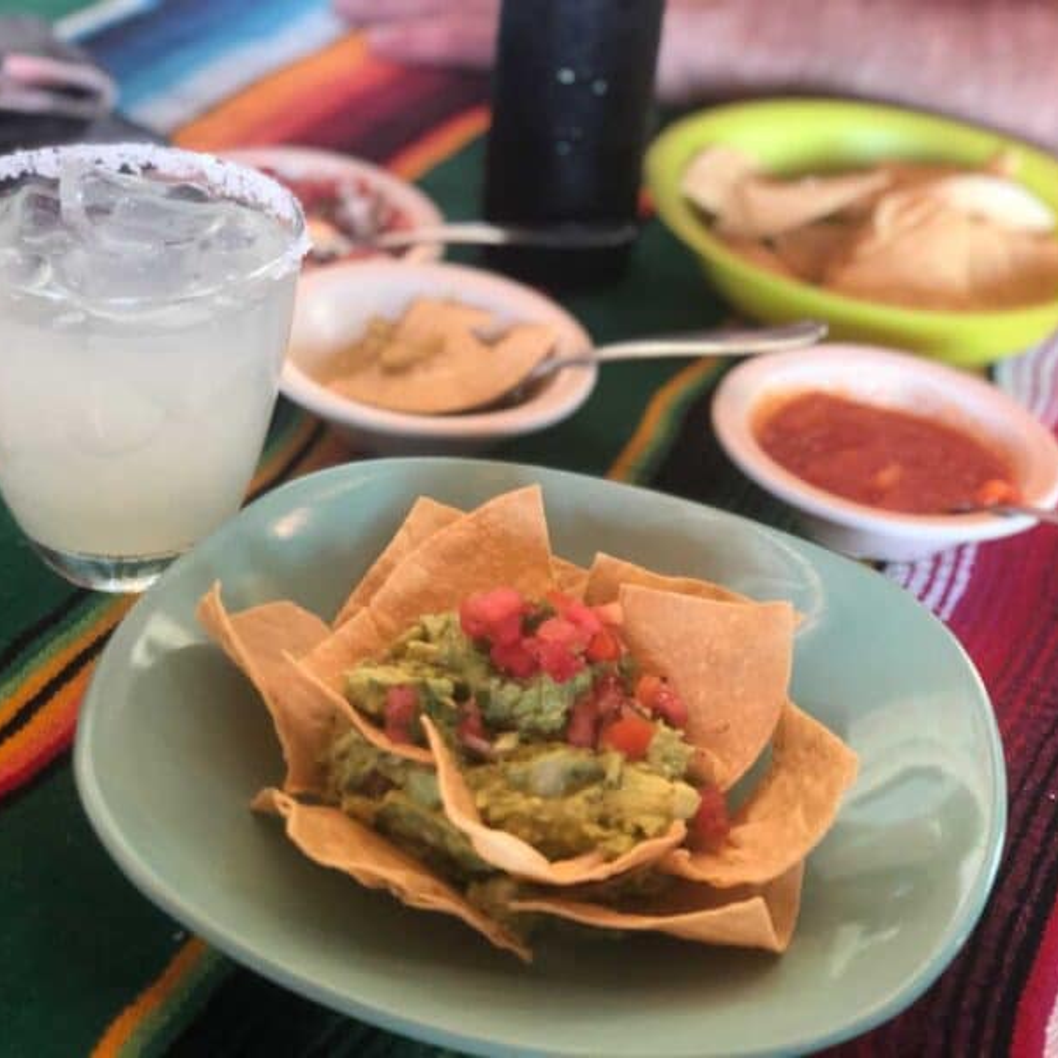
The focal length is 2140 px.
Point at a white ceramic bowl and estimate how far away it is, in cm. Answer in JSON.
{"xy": [900, 395], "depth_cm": 62.0}
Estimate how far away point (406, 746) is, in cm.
44.1
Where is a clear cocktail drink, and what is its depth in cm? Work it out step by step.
Position in the image: (115, 341)
Opposite edges: (104, 150), (133, 588)
Span in pixels = √((133 - 104)² + (588 - 150)²) = 439 px
Physical span ≈ 10.1 cm
Depth = focal length · physical span / span in pixels = 2140 · 10.1 / 439 = 49.2 cm
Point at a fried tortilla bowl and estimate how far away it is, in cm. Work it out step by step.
Position in the image: (653, 630)
Opposite edges: (203, 625), (833, 815)
Span in pixels = √((833 - 203)² + (815 - 625)²) = 658 px
Physical span ≈ 14.3 cm
Depth = focal length · physical span / span in pixels = 2140 · 14.3 / 658 = 46.5 cm
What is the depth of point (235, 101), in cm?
78.0
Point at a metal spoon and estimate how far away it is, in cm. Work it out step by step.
Position in the image: (658, 351)
Opposite edges: (447, 411), (827, 330)
Span in pixels = √((827 - 447)² + (411 - 330)²) = 389 px
Physical span ≈ 11.2 cm
Depth = focal length · physical span / span in pixels = 2140 · 11.2 / 389 = 61.6 cm
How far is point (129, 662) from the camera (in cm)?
44.3
